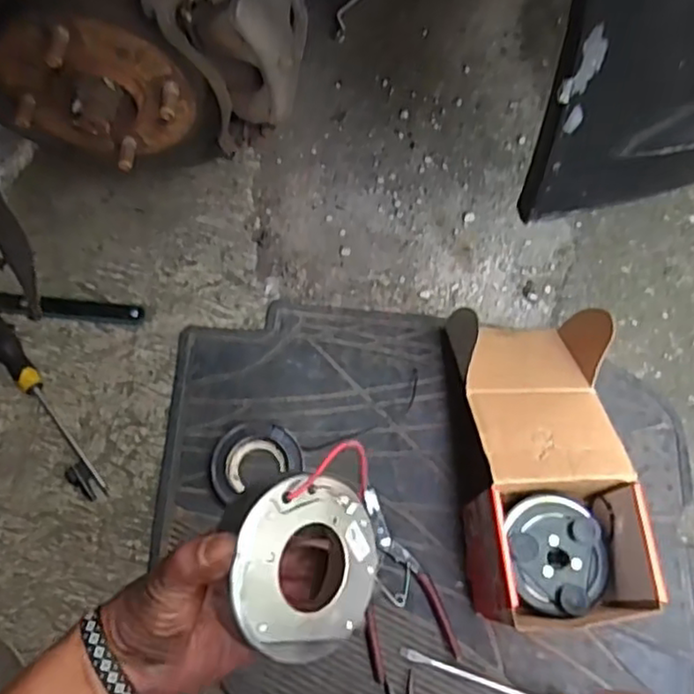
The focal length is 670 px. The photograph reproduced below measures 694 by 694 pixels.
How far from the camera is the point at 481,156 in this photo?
0.861 metres

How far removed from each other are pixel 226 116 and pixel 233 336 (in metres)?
0.320

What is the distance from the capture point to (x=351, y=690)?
25.44 inches

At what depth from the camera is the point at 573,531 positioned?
26.25 inches

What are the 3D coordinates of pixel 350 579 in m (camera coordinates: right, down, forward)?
(0.002, 0.127, 0.367)

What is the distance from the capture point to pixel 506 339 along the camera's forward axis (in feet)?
2.478

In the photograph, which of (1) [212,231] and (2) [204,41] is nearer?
(2) [204,41]

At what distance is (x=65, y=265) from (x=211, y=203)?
191 mm

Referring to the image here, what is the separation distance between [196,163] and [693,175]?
0.569 m

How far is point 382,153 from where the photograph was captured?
2.851ft

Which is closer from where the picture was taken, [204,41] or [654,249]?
[204,41]

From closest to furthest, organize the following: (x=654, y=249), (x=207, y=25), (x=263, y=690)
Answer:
(x=207, y=25) → (x=263, y=690) → (x=654, y=249)

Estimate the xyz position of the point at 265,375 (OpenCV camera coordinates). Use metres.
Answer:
(-0.093, 0.032, 0.757)

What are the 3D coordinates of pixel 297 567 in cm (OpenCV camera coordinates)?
(-3.0, 13.4, 41.0)

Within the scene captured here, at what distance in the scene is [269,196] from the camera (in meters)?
0.849

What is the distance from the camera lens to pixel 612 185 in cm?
49.1

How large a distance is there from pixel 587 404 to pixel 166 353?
46.4 cm

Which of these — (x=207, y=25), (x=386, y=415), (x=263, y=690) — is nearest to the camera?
(x=207, y=25)

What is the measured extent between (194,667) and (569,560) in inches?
16.36

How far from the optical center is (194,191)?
825mm

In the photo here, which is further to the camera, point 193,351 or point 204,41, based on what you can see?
point 193,351

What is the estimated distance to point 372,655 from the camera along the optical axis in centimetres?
65.7

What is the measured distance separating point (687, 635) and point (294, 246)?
598mm
